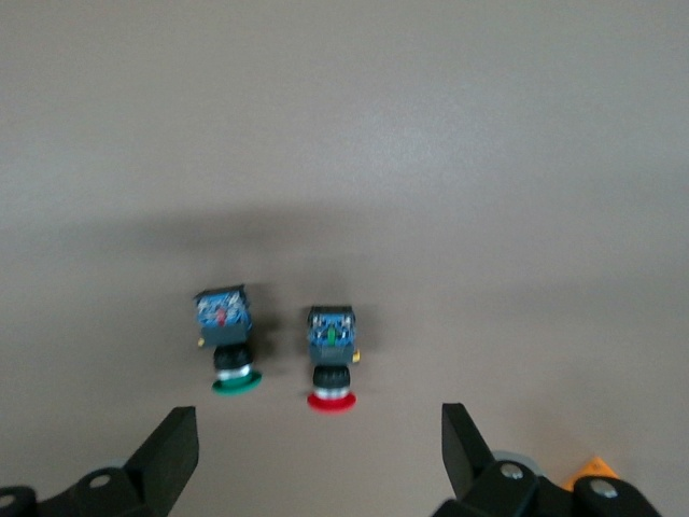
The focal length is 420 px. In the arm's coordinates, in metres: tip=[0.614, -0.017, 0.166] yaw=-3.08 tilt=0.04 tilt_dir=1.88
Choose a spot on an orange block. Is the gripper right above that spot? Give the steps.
Orange block: pixel (596, 467)
Spot straight below the gripper: (328, 306)
Offset right in the picture ≈ 0.230 m
Offset up in the picture ≈ -0.150 m
Picture right, in the arm's axes = (cos(yaw), sin(yaw)) = (cos(-3.08), sin(-3.08)) = (-0.998, -0.062)
Picture up, in the arm's axes = (-sin(yaw), cos(yaw)) = (0.062, -0.998)
Move = offset right * picture right + offset up * picture up = 0.230 * (-0.998, -0.062) + (-0.150) * (0.062, -0.998) = (-0.239, 0.135) m
Goal = tip + move = (0.614, -0.017) + (-0.239, 0.135) = (0.375, 0.118) m
Distance to move = sqrt((-0.239)^2 + 0.135^2) = 0.274 m
Lined up (within 0.02 m)? 0.274 >= 0.02, so no
